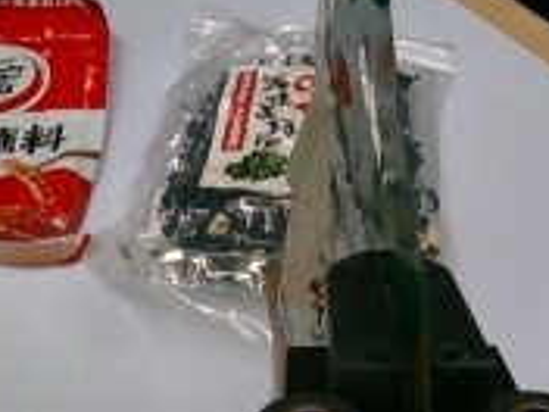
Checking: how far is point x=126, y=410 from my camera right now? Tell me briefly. The distance from the camera to point x=126, y=410 is 31.7 cm.
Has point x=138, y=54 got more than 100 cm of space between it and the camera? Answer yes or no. no
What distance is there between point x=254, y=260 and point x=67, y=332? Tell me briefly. The distance separating point x=254, y=260 and point x=67, y=332 is roughly 10.0 cm.
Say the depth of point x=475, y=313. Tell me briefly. Measured from the camera, point x=475, y=313 is 35.9 cm away.
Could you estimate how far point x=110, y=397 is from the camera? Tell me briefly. Seen from the camera, point x=110, y=397 lies at a depth of 32.0 cm.
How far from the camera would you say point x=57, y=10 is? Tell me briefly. Point x=57, y=10 lies at roughly 48.0 cm from the camera.
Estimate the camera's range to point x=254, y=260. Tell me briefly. Point x=254, y=260 has a depth from the camera of 35.1 cm.
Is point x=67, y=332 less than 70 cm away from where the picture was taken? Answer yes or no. yes
